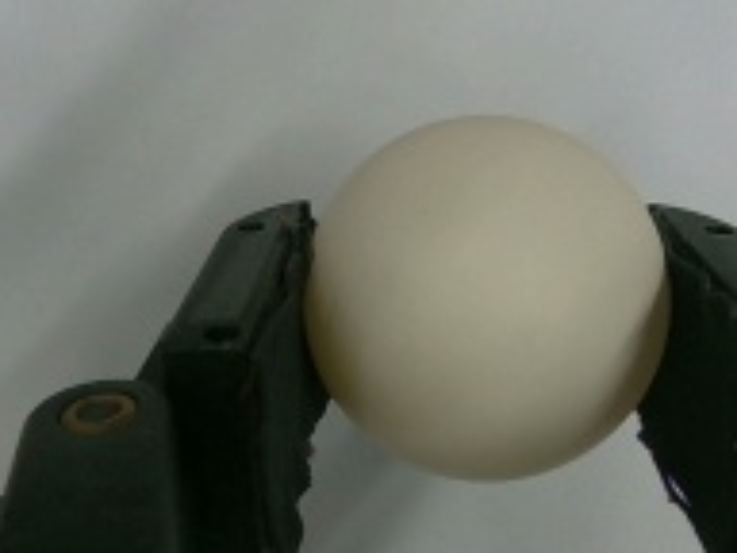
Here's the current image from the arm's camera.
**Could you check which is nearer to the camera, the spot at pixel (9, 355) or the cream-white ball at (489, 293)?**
cream-white ball at (489, 293)

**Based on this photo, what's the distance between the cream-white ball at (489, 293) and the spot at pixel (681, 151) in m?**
0.095

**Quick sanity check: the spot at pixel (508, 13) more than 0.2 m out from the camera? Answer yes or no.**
No.

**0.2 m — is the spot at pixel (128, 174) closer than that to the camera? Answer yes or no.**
Yes.

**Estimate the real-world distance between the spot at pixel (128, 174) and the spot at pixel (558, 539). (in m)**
0.099

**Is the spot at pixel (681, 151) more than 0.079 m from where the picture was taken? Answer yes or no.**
Yes.

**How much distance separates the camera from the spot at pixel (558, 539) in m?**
0.145

